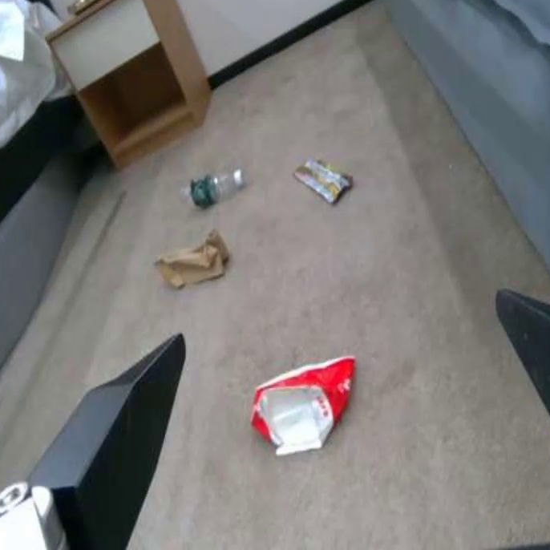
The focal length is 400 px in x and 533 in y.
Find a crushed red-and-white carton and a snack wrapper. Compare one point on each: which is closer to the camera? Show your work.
Crushed red-and-white carton: at (299, 404), depth ~ 54.6 cm
Snack wrapper: at (315, 174), depth ~ 96.8 cm
Depths: 54.6 < 96.8
Answer: crushed red-and-white carton
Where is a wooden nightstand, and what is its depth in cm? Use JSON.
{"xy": [125, 51], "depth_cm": 142.3}
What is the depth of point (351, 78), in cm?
126.6
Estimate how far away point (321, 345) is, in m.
0.647
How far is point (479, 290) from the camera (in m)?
0.591
